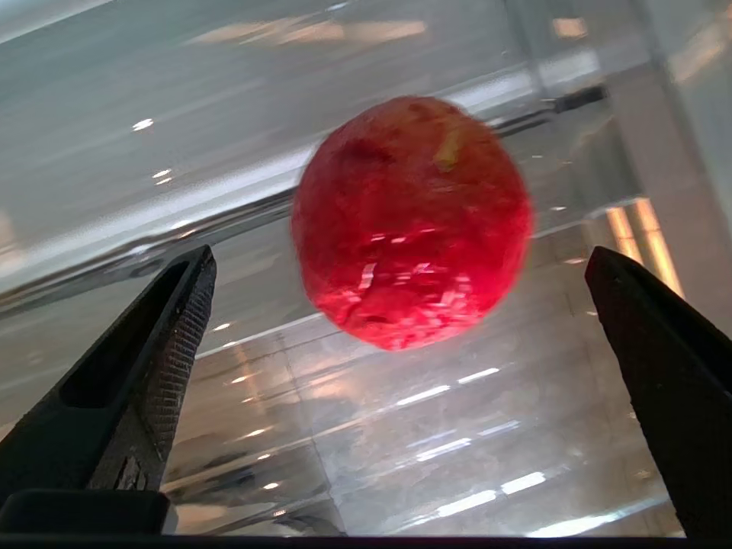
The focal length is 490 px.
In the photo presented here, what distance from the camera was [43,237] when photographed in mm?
221

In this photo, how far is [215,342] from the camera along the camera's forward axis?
0.27m

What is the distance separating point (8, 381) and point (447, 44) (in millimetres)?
289

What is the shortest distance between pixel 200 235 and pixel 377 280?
0.476 ft

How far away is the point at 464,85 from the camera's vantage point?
0.22 meters

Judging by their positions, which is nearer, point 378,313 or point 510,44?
point 378,313

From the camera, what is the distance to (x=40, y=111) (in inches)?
7.75

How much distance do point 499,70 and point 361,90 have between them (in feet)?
0.21

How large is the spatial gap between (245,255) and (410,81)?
0.12 metres

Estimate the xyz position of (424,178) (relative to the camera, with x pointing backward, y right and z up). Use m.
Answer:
(-0.132, 0.015, 0.025)

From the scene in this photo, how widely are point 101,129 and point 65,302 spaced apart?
11.3 centimetres

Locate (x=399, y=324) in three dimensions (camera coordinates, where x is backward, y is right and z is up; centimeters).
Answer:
(-14.2, 0.9, -1.4)

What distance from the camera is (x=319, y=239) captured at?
14.0 cm

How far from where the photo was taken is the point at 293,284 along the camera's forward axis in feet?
0.88

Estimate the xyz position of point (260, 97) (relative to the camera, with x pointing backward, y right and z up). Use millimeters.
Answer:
(-211, -46, 76)

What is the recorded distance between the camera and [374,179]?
13.3 cm

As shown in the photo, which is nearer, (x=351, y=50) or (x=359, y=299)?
(x=359, y=299)

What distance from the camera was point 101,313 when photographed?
26.5 centimetres

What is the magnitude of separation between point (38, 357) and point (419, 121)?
0.821 ft

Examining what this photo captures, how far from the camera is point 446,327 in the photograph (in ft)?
0.47

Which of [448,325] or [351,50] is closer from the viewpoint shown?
[448,325]
